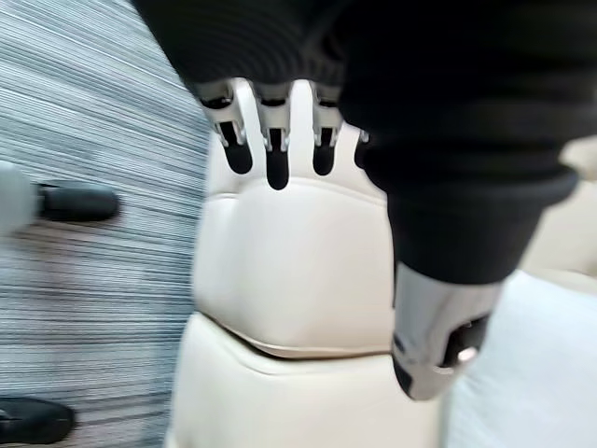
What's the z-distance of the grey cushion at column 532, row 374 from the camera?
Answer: 37.2 cm
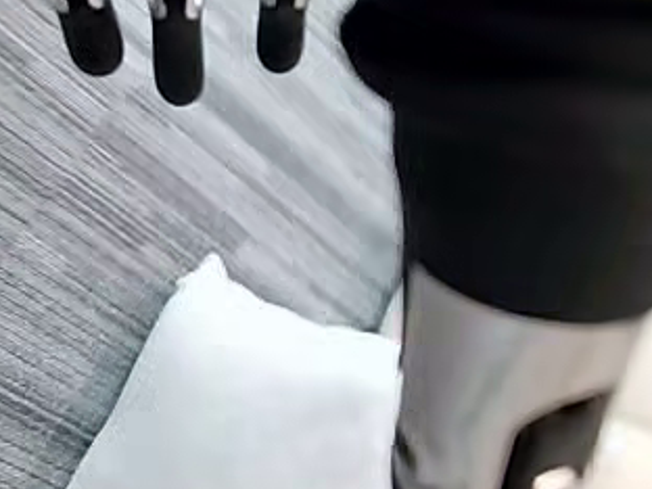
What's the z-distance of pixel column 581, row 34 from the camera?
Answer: 5.4 cm
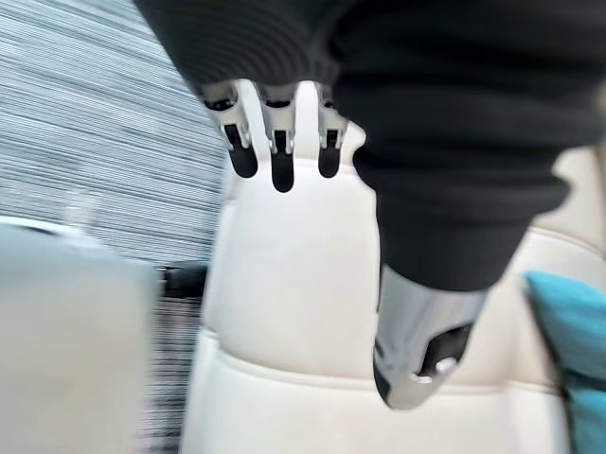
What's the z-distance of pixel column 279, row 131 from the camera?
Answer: 14.9 cm
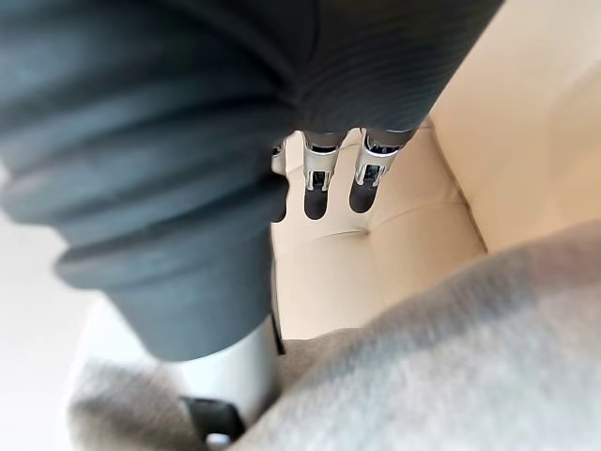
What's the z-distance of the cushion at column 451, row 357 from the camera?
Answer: 5.5 cm
